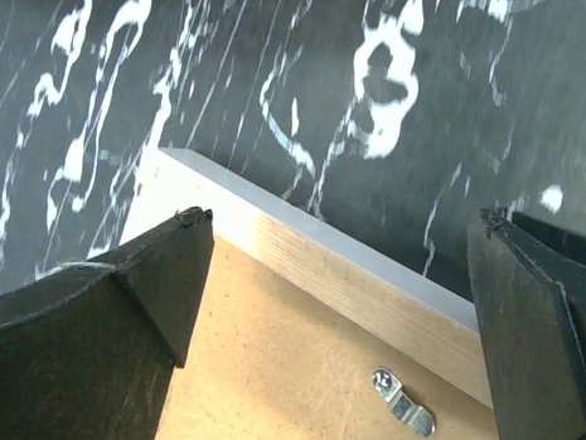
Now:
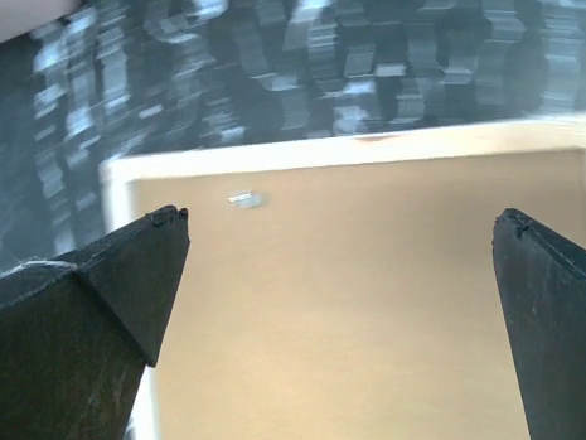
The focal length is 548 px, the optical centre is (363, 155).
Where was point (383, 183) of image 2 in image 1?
out of view
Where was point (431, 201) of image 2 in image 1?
out of view
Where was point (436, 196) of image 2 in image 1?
out of view
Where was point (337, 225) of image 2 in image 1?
out of view
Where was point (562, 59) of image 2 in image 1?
out of view
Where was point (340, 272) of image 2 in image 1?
out of view
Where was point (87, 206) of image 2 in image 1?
hidden
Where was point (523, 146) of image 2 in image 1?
out of view
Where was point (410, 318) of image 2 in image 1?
out of view
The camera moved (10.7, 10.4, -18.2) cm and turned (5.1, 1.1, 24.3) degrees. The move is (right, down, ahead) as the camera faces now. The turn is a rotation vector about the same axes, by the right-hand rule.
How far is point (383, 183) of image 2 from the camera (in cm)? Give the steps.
In image 1: out of view, so can't triangulate
Estimated depth ≈ 30.5 cm
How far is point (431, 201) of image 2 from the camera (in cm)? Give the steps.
In image 1: out of view, so can't triangulate
Estimated depth ≈ 29.3 cm
